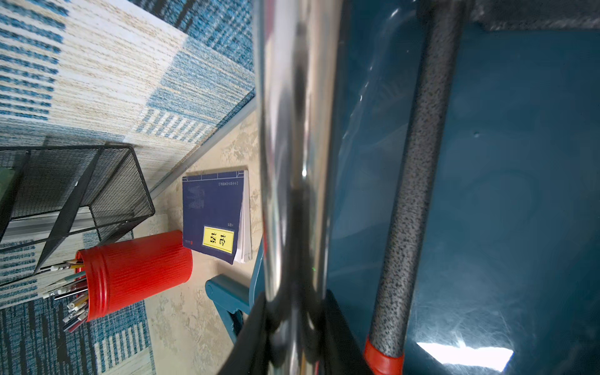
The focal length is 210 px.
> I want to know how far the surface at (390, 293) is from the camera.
142 mm
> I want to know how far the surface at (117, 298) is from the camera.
337 mm
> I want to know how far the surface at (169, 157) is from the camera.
440 mm
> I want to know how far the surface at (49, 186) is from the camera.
388 mm
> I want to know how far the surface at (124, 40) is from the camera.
213 mm
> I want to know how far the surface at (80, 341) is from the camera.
525 mm
